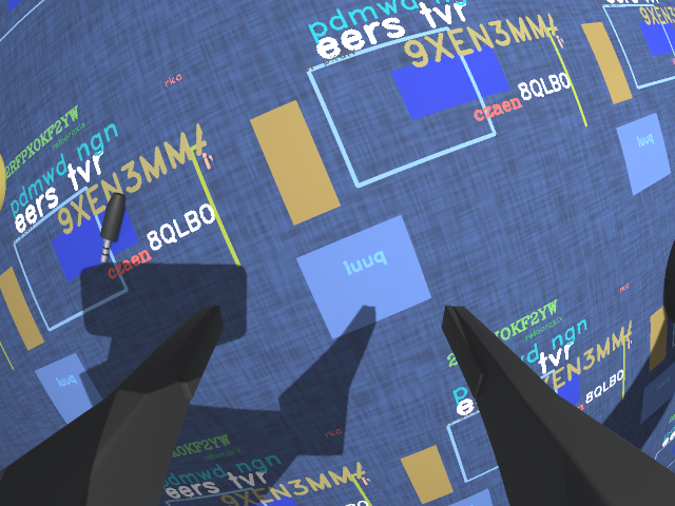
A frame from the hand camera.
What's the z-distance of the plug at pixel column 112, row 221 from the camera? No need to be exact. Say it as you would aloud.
fifteen centimetres
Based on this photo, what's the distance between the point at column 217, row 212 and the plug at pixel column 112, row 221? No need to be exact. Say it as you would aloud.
six centimetres
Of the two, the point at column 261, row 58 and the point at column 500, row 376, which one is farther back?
the point at column 261, row 58
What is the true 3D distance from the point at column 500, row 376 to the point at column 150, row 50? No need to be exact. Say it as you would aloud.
twenty centimetres
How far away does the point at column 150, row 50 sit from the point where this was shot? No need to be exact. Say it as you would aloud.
fourteen centimetres
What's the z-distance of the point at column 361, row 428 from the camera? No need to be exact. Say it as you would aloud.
eighteen centimetres
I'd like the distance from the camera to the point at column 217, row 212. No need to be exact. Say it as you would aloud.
sixteen centimetres
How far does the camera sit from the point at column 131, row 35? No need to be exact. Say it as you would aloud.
fourteen centimetres
